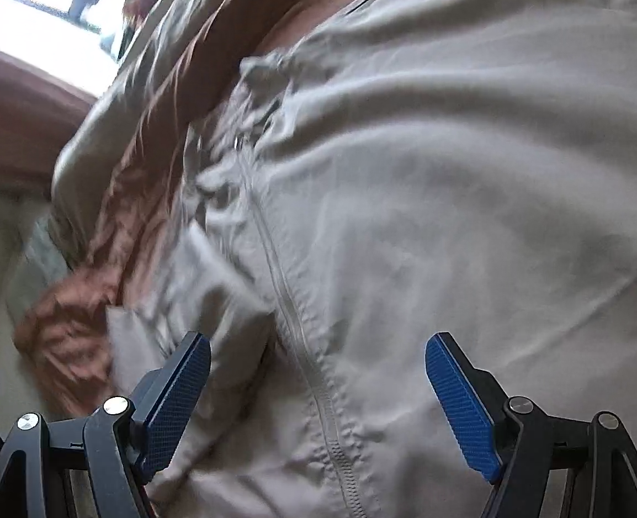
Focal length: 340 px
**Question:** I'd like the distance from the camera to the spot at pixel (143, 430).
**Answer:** 0.067 m or so.

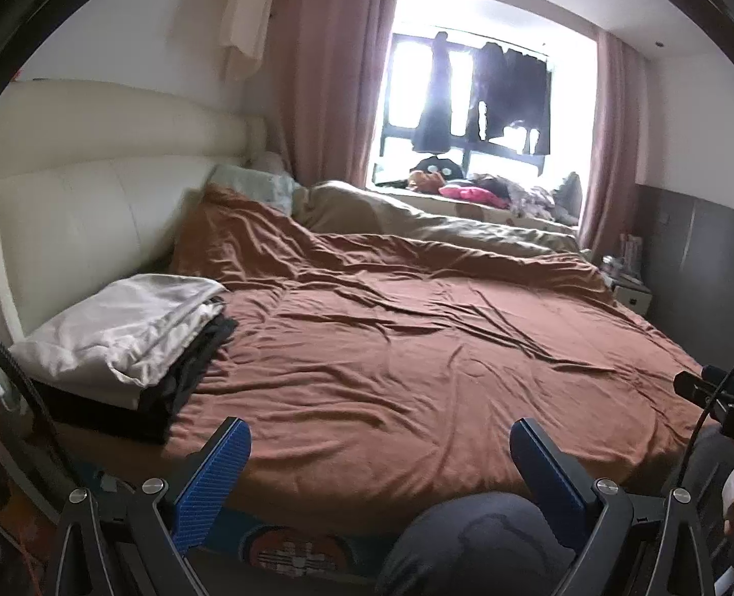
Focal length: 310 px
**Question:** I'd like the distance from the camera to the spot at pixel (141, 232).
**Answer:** 0.749 m or so.

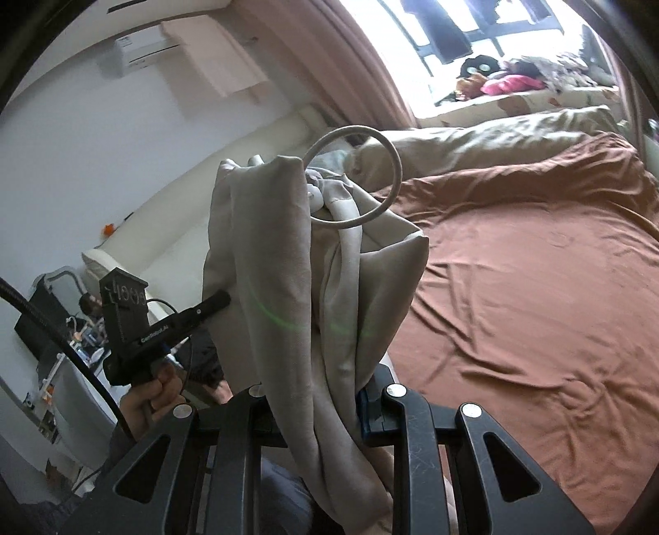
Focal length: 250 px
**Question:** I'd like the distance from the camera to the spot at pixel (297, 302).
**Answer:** 0.074 m or so.

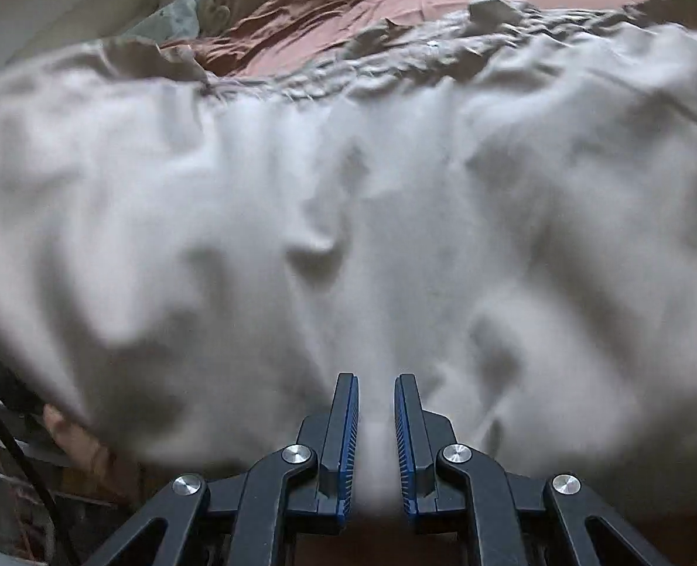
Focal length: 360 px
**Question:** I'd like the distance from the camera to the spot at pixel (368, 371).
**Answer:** 0.122 m or so.

